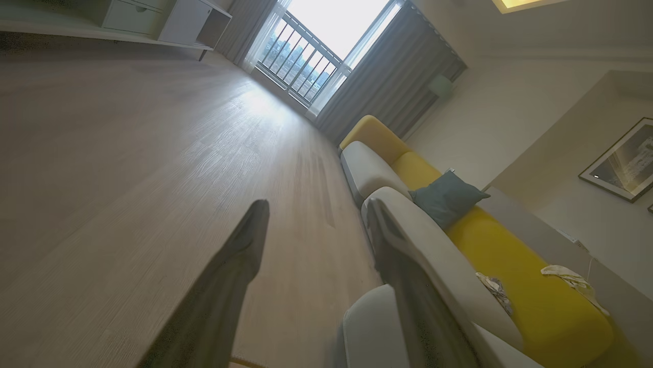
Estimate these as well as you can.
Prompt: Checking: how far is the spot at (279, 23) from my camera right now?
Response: 10.2 feet

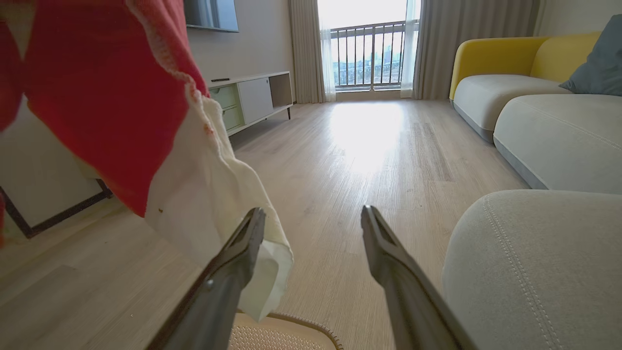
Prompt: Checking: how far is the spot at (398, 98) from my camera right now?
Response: 10.6 feet

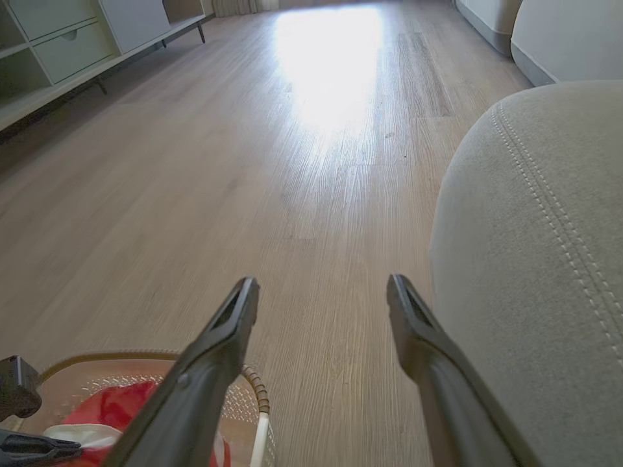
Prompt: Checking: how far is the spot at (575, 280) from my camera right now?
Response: 0.6 feet

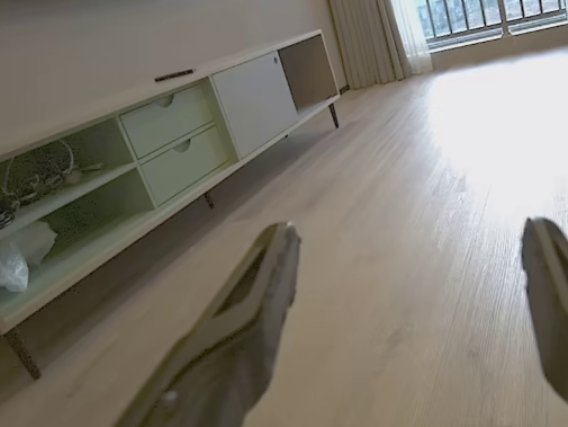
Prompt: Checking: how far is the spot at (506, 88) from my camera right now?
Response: 8.0 feet

